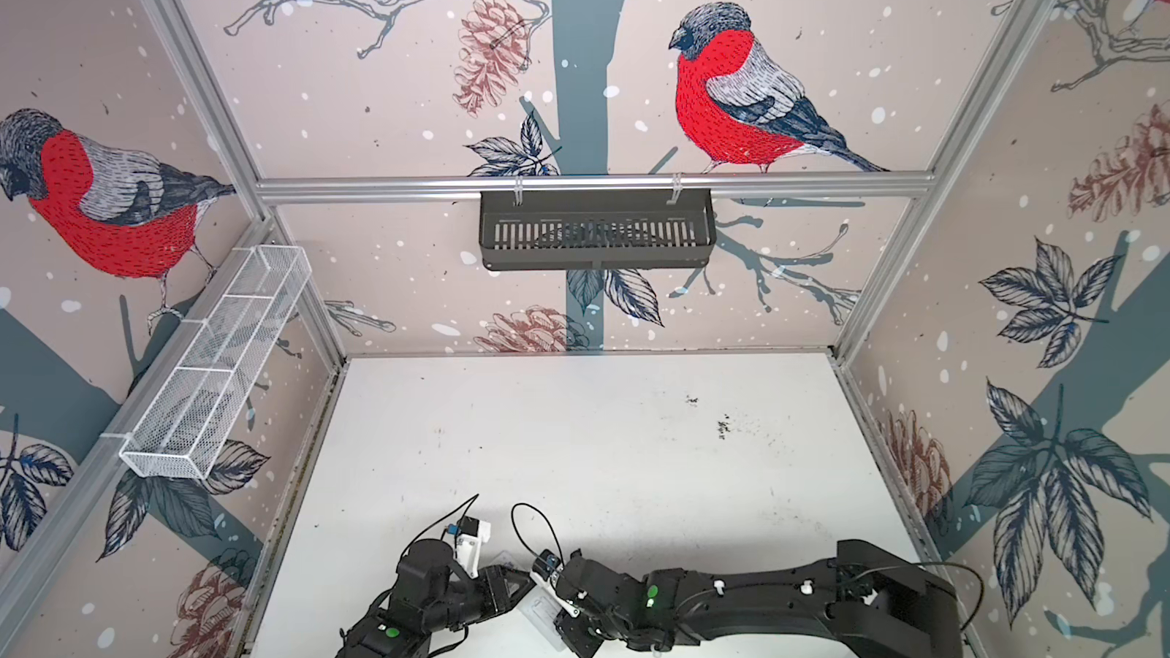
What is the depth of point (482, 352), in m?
1.302
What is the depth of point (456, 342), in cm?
128.3
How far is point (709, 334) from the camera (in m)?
1.263
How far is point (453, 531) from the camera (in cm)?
78.2
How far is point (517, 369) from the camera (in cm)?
124.0
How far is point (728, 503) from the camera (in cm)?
99.1
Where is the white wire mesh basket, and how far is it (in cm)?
(183, 424), 72.9 cm
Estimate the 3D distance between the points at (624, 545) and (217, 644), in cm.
69.0
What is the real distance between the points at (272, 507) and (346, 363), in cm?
38.4
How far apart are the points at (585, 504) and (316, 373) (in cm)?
71.4
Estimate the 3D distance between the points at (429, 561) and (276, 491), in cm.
58.0
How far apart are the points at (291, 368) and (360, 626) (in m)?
0.708
